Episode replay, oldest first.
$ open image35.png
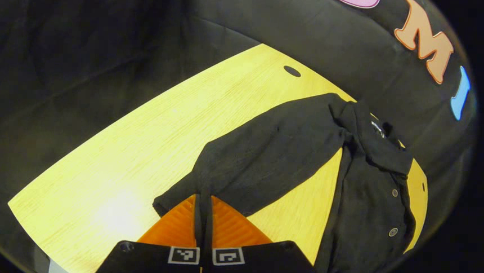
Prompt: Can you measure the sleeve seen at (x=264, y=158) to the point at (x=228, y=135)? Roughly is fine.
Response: About 0.05 m apart.

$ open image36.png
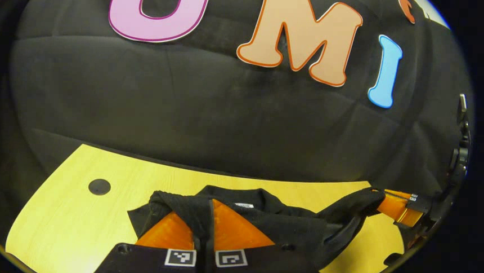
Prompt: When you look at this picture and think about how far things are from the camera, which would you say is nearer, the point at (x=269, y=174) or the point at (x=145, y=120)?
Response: The point at (x=145, y=120) is the nearer one.

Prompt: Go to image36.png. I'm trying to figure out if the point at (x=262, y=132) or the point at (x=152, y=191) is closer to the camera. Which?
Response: The closer one is the point at (x=152, y=191).

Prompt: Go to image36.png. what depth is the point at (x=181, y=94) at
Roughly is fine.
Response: It's about 0.41 m away.

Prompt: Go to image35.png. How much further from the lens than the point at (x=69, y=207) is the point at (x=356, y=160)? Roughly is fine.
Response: The point at (x=356, y=160) is farther by 0.18 m.

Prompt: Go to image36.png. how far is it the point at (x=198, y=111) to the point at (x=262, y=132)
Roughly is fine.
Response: Approximately 0.19 m.

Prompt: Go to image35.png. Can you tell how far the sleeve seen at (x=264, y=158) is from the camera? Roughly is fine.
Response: That's 0.21 m.

